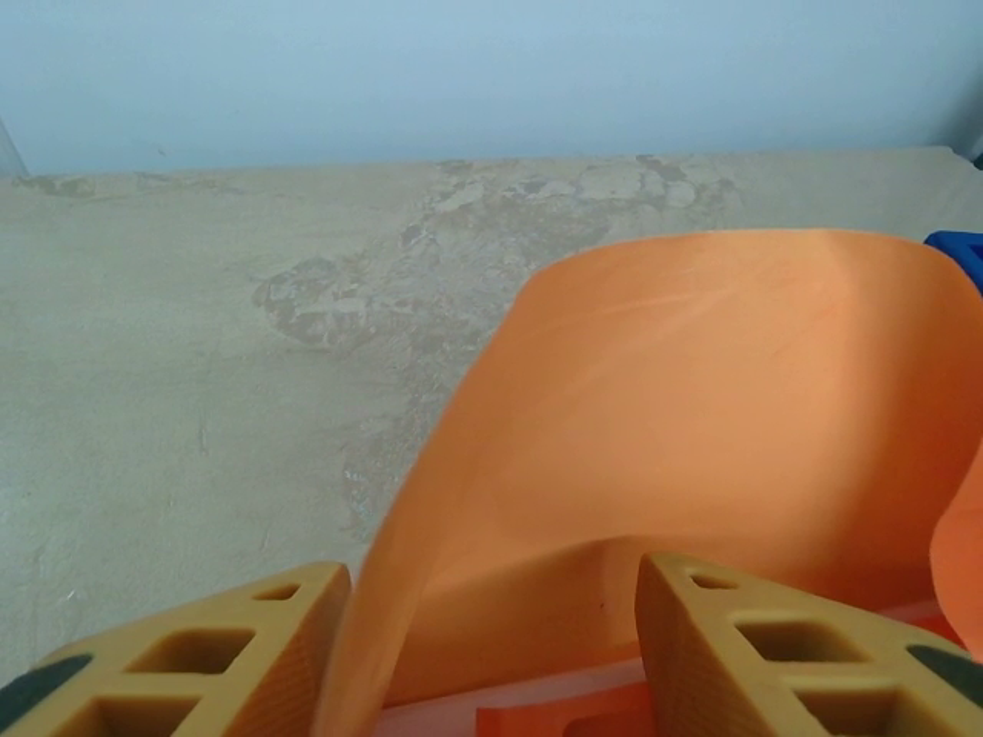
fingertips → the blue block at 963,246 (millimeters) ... 383
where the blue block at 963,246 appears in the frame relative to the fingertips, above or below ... above
